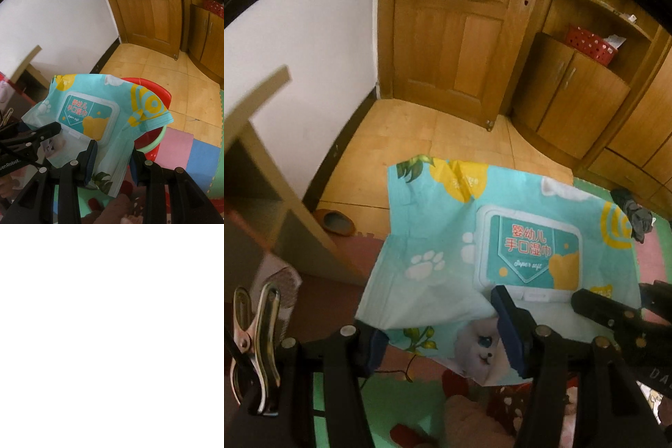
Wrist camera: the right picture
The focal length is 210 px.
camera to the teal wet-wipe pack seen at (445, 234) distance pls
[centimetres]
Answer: Somewhere near 13.0 centimetres.
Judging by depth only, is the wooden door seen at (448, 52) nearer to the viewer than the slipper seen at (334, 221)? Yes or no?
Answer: no
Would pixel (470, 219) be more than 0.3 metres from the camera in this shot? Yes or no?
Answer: no
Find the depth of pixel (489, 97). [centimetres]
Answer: 111.2 centimetres or so.
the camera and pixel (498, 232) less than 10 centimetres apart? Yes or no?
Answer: no
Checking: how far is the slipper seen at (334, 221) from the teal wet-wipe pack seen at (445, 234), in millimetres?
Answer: Around 838 millimetres.
